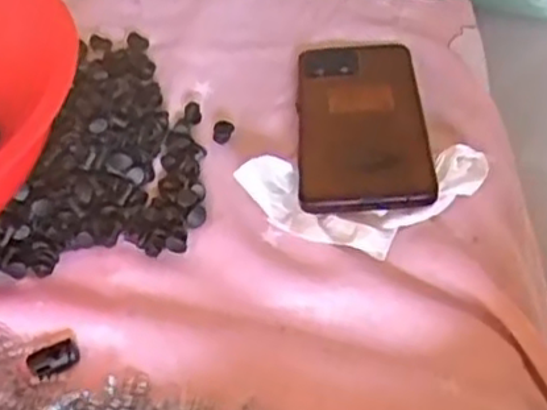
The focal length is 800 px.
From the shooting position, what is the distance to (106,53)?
21.91 inches

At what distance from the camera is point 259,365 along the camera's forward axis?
37.3 cm

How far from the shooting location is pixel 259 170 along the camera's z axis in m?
0.448

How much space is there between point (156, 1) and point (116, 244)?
24.0 cm

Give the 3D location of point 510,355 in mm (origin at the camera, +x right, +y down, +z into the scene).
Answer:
(111, 70, 363)

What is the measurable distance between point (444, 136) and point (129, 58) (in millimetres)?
222

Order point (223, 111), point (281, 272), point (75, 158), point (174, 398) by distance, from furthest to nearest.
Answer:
point (223, 111) > point (75, 158) > point (281, 272) > point (174, 398)

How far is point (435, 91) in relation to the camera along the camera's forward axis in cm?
51.5

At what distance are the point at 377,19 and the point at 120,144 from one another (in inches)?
8.72

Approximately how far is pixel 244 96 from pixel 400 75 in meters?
0.102

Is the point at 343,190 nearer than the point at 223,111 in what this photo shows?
Yes

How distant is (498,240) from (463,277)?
39mm

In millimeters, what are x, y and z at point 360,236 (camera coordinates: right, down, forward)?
(45, 16, 410)

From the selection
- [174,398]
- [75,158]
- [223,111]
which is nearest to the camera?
[174,398]

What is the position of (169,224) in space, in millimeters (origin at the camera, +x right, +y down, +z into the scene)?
(-56, 11, 438)

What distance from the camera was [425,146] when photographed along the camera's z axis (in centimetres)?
44.5

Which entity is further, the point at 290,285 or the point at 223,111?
the point at 223,111

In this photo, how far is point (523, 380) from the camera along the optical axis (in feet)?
1.159

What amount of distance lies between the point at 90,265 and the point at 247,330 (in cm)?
9.7

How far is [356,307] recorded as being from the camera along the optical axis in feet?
1.272

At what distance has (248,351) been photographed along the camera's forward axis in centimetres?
37.9

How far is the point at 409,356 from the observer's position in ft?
1.210

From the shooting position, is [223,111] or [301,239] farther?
[223,111]
